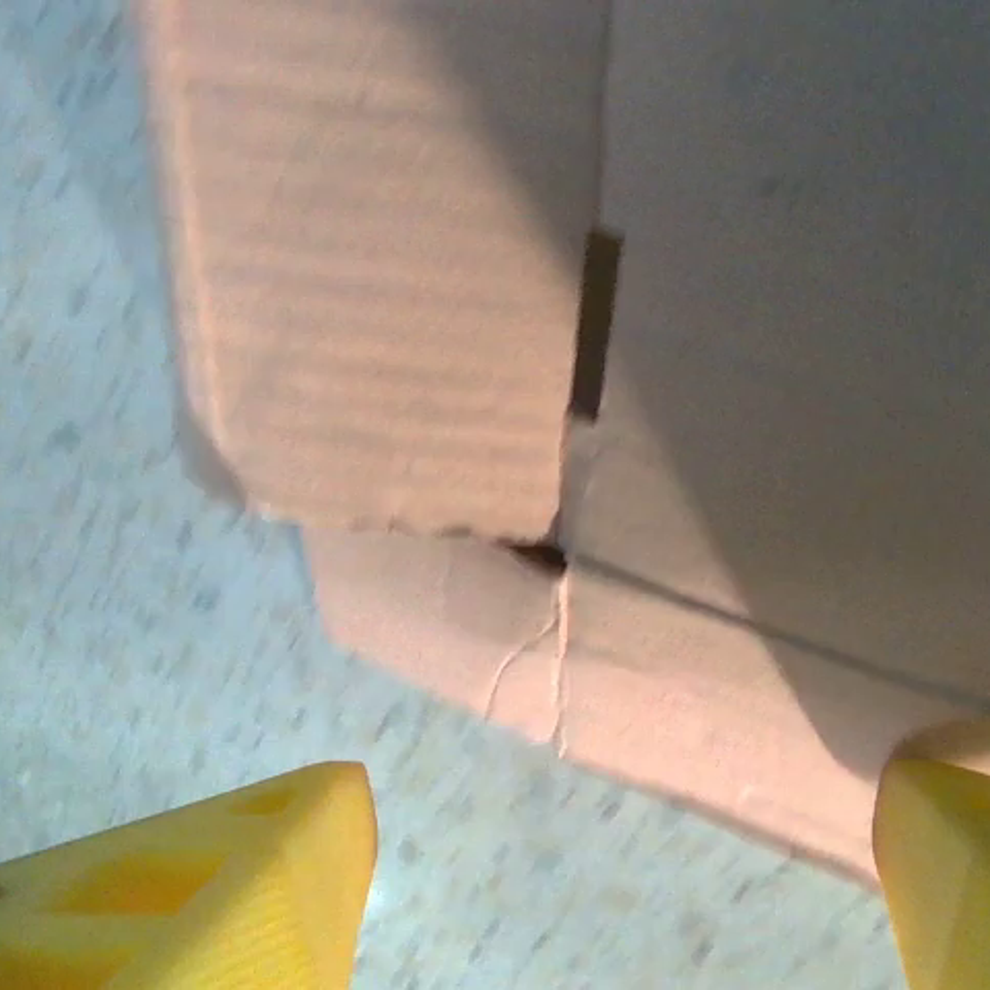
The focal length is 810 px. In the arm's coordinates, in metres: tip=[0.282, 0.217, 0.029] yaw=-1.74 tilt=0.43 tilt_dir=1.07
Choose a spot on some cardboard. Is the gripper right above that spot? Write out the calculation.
Cardboard: pixel (836, 310)
Going straight down, the gripper lands at: (675, 721)
Offset right in the picture: about 0.018 m
Offset up in the picture: about 0.054 m
Picture right, in the arm's axes = (cos(yaw), sin(yaw)) = (cos(-1.74), sin(-1.74)) = (-0.168, -0.986)
Picture up, in the arm's axes = (-sin(yaw), cos(yaw)) = (0.986, -0.168)
Move = offset right * picture right + offset up * picture up = 0.018 * (-0.168, -0.986) + 0.054 * (0.986, -0.168) = (0.050, -0.027) m
New position = tip + move = (0.282, 0.217) + (0.050, -0.027) = (0.332, 0.190) m
Length of the move = sqrt(0.050^2 + (-0.027)^2) = 0.057 m
Lined up (within 0.02 m)? 0.057 >= 0.02, so no
